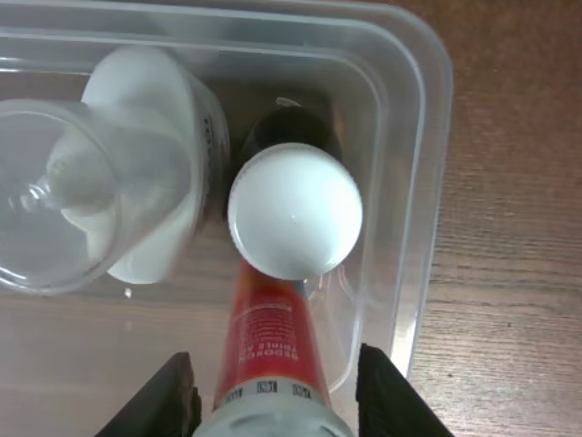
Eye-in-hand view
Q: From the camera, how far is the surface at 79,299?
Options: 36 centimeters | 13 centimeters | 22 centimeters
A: 22 centimeters
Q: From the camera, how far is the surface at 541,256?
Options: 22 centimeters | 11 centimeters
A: 22 centimeters
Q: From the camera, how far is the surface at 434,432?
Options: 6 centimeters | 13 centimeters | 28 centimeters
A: 6 centimeters
